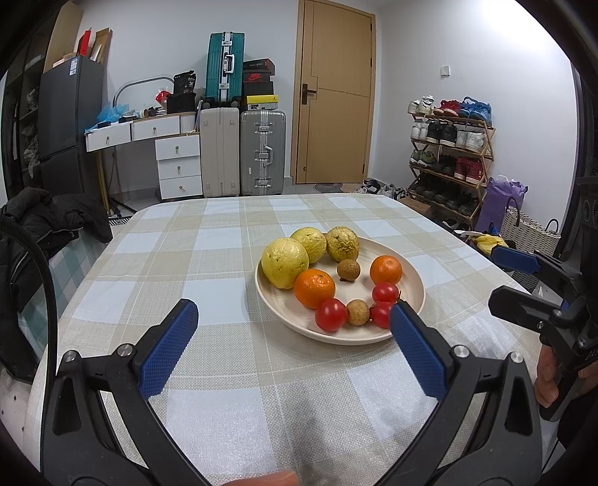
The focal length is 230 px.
<question>How far away does the point at (x=205, y=407) sit from the point where this was shot?</question>
<answer>Approximately 5.3 in</answer>
<question>How far apart are the point at (x=261, y=284) and the point at (x=140, y=291) in real space, point to point?</question>
<answer>Approximately 6.3 in</answer>
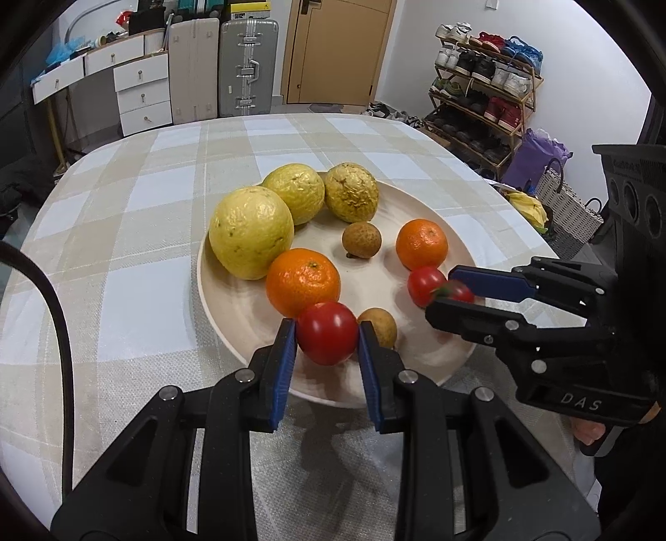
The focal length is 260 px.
<question>How far away does the point at (x=159, y=92) sit from the point where this was shot?</question>
<answer>Approximately 43.2 in</answer>
<question>How far apart are the point at (x=159, y=92) and the point at (x=357, y=385) in real space, point to point?</question>
<answer>Approximately 72.5 in</answer>
